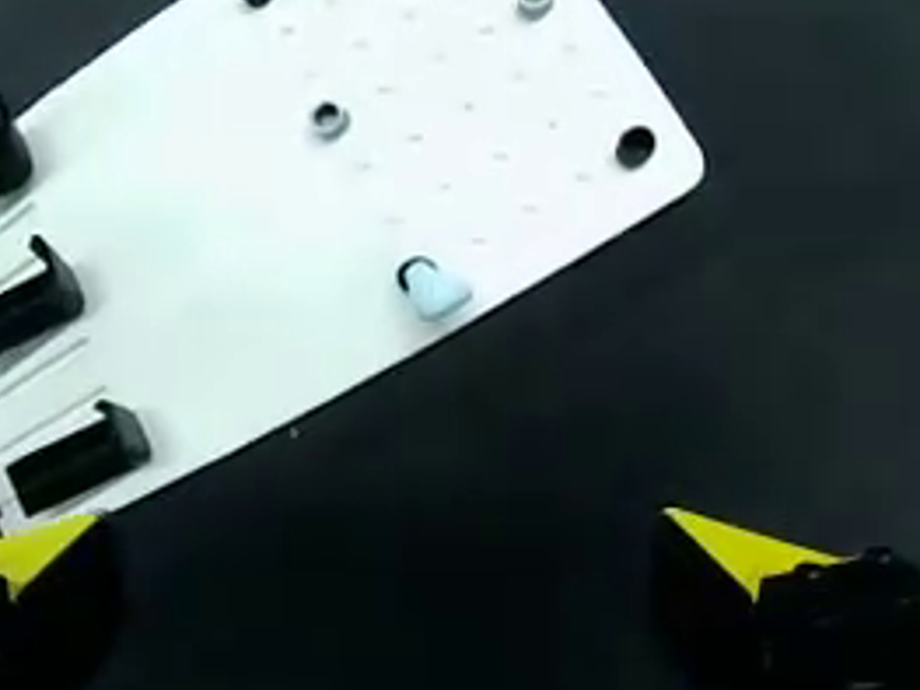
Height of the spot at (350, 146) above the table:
0.0 cm
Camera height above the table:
23.7 cm
